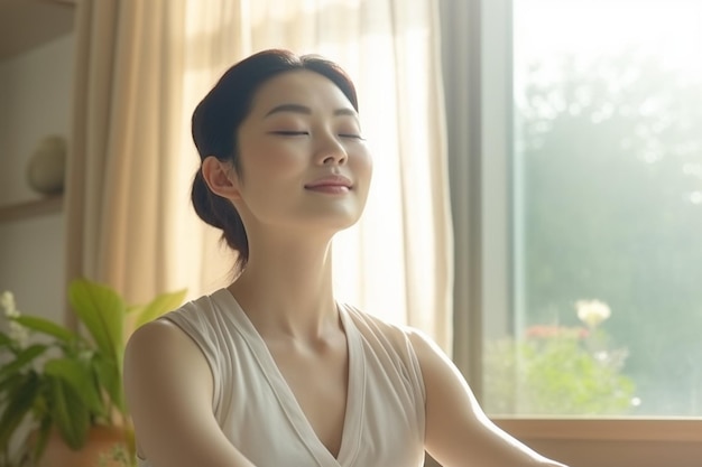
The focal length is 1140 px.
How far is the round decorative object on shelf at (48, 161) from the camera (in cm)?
353.5
